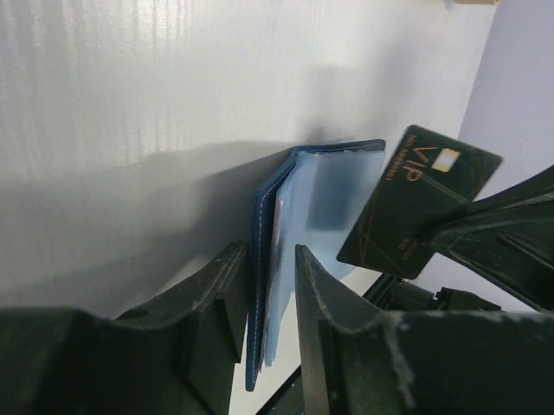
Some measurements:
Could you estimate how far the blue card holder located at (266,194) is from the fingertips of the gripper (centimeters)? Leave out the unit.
2.5
